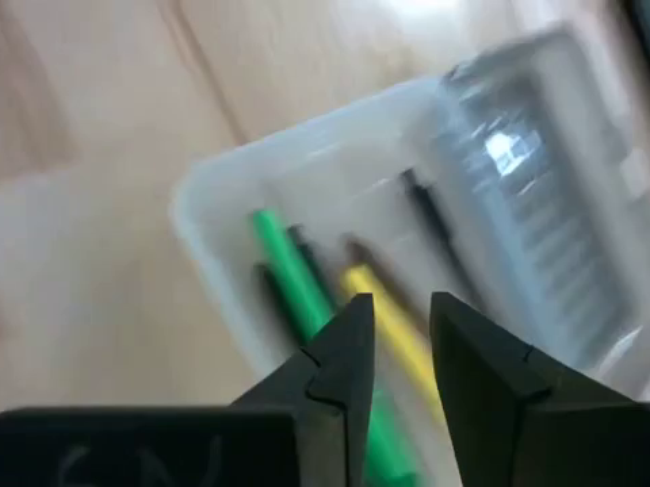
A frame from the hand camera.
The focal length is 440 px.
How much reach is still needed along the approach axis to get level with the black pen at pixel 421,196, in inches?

5.2in

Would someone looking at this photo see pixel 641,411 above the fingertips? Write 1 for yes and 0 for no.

0

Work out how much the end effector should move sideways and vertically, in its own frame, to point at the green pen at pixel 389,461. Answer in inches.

0.2in left and 3.9in down

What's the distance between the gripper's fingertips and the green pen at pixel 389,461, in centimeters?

11.1cm

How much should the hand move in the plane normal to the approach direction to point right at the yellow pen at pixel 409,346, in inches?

0.2in right and 2.5in down

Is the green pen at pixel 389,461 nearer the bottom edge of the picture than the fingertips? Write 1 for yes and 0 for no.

1

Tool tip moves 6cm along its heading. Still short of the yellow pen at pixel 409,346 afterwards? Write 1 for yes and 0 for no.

1

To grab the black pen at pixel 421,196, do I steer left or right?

right

